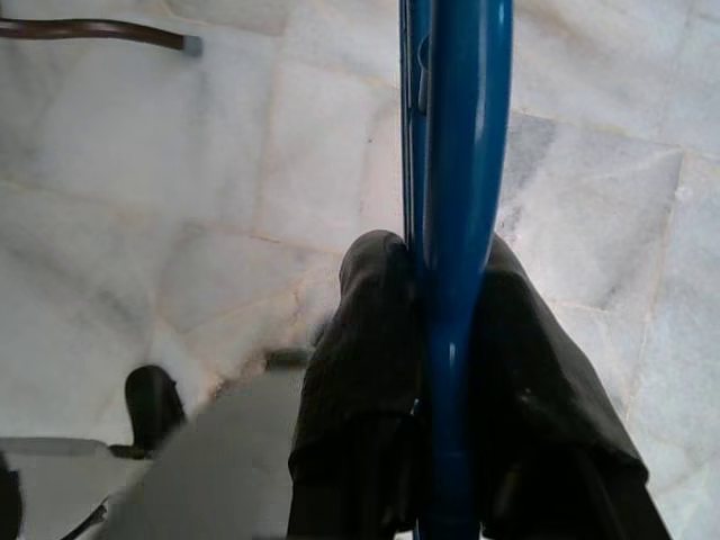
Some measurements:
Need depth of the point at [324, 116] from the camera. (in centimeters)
62.2 cm
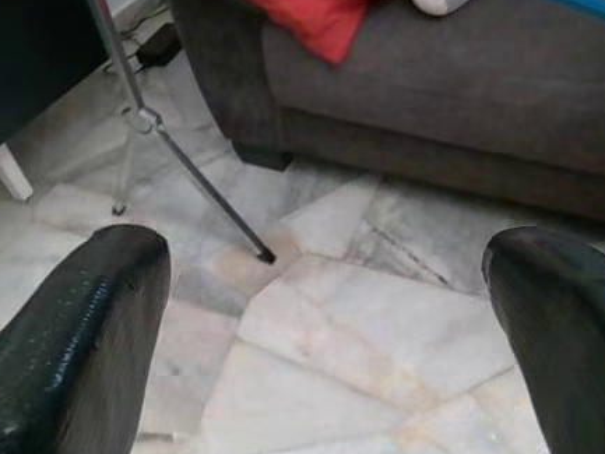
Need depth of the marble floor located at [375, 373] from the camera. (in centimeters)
92.0 cm
